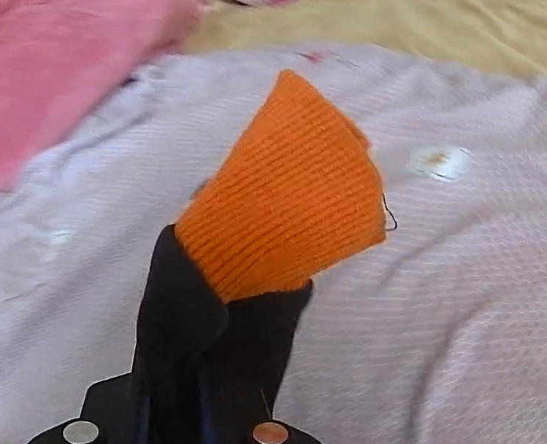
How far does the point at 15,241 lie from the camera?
31.9cm

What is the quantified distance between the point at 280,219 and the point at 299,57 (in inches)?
13.27

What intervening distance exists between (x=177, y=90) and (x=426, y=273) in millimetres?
302

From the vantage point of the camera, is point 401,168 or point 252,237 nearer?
point 252,237

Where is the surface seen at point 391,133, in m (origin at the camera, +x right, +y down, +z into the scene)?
(0.075, -0.054, 0.268)

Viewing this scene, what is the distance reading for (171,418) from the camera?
0.300 ft

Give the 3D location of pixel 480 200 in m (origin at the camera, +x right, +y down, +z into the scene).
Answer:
(0.109, -0.011, 0.216)

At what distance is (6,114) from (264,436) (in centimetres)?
43.4

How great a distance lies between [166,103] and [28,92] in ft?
0.508

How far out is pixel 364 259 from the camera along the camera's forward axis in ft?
0.708

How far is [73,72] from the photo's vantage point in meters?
0.429

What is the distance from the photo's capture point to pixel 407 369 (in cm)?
17.3

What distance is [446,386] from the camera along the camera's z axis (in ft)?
0.527

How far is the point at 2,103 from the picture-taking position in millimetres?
384

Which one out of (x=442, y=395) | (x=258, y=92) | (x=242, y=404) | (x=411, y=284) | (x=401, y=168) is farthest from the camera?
(x=258, y=92)

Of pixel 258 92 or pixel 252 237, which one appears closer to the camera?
pixel 252 237

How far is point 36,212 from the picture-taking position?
0.343 metres
